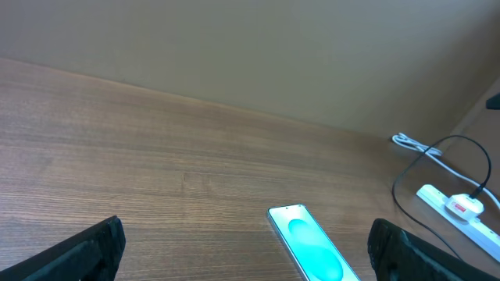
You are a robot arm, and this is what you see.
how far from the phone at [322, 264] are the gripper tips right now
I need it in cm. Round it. 26 centimeters
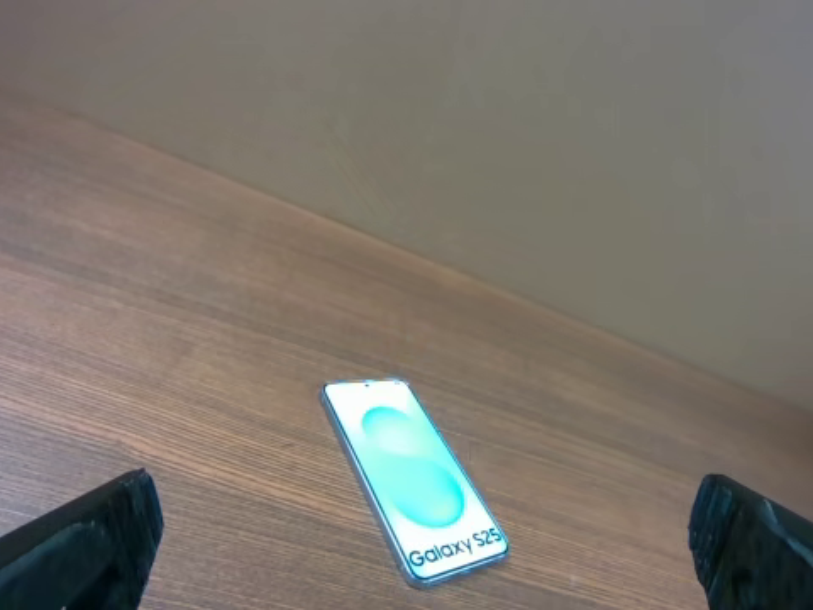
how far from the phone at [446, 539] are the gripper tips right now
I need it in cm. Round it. 24 centimeters
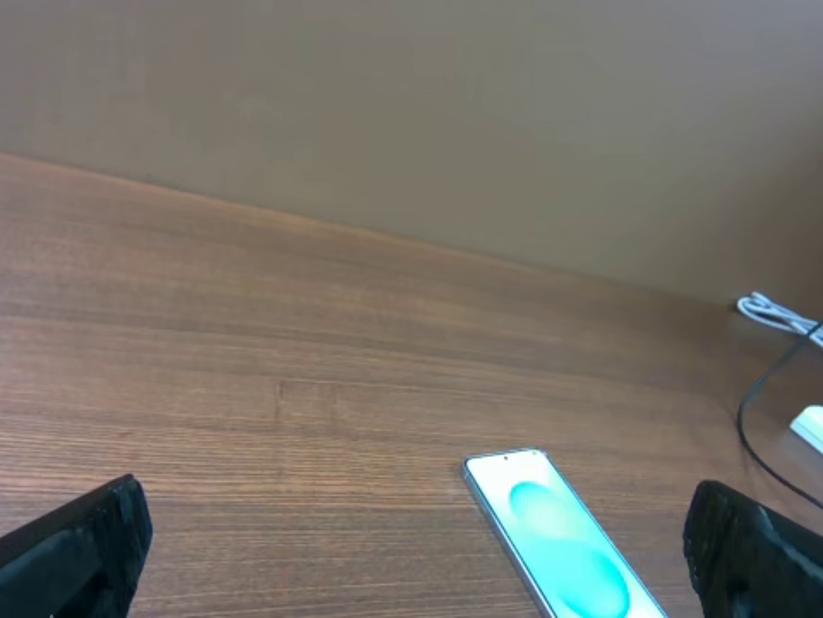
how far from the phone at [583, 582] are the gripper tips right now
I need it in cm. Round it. 26 centimeters
